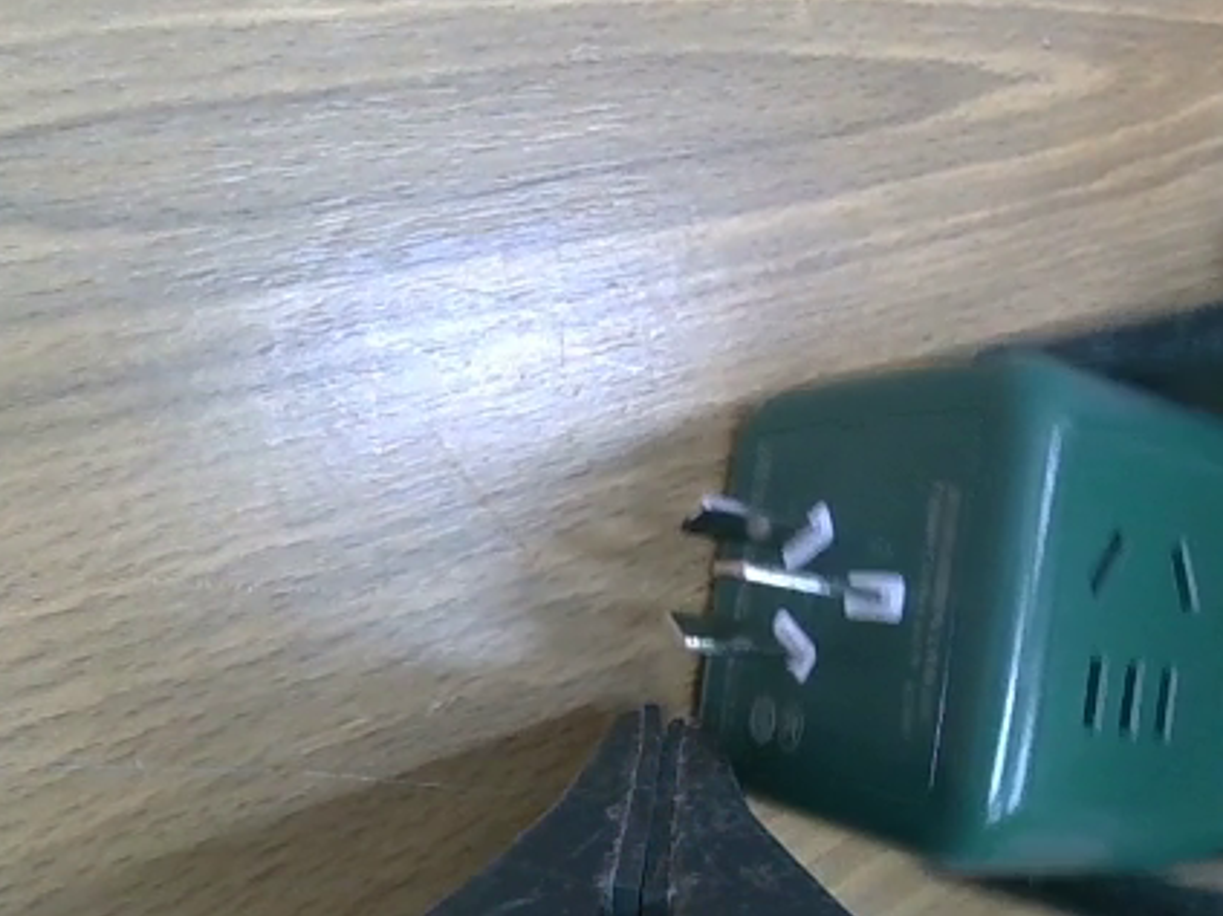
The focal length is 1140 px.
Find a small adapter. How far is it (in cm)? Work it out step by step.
Pixel: (996, 640)
Edge pixels: (955, 865), (1021, 355)
Size in the image = √((1021 - 955)² + (865 - 355)²) = 514 px
Actual size ≈ 5.5 cm
Distance = focal length × actual size / size in the image = 1140 × 5.5 / 514 = 12.2 cm
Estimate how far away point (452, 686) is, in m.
0.142
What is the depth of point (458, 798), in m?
0.143
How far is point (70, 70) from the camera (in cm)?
11.5
